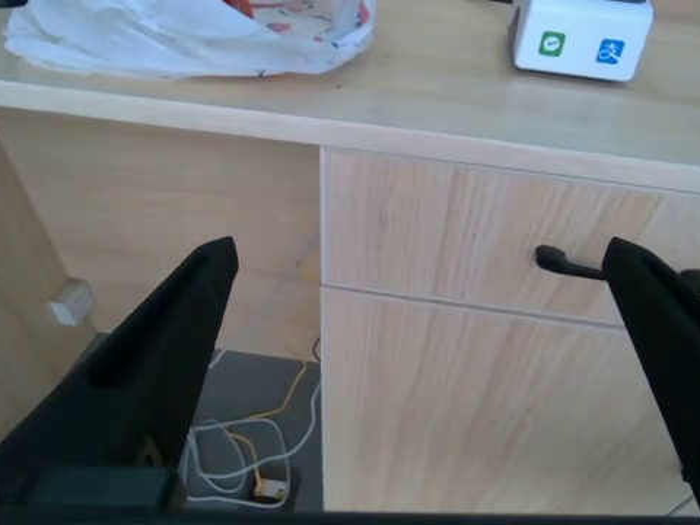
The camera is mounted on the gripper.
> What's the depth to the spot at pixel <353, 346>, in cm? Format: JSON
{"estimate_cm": 44.0}
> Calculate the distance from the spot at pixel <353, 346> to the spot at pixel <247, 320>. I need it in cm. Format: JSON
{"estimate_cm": 82.6}
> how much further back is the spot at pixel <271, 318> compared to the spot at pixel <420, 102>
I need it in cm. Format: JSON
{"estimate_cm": 87.2}
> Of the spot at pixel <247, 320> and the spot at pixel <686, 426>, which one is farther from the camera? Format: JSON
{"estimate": "spot at pixel <247, 320>"}
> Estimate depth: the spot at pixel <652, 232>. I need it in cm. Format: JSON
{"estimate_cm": 30.3}
